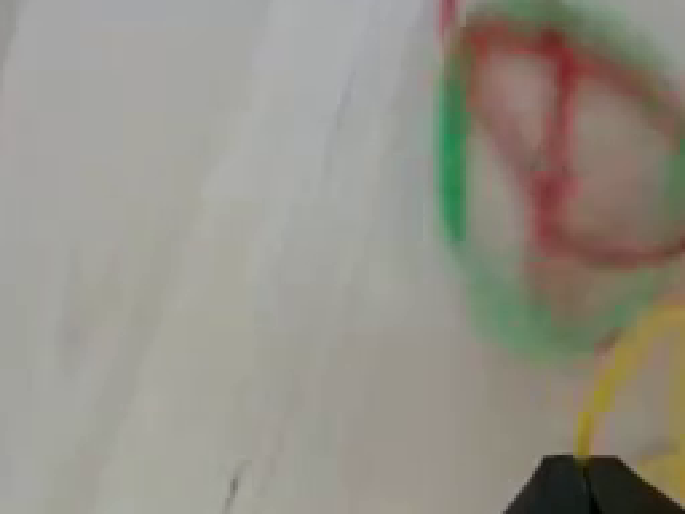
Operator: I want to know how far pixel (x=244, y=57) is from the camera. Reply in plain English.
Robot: The depth of pixel (x=244, y=57) is 176 mm.
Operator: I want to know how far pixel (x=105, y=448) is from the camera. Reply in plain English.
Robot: The depth of pixel (x=105, y=448) is 182 mm.
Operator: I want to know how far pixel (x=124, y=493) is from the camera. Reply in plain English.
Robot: The depth of pixel (x=124, y=493) is 181 mm.
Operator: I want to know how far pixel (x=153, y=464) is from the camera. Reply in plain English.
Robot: The depth of pixel (x=153, y=464) is 180 mm.
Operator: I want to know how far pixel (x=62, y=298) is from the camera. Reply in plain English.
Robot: The depth of pixel (x=62, y=298) is 184 mm.
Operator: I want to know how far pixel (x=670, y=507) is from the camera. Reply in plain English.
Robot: The depth of pixel (x=670, y=507) is 83 mm.
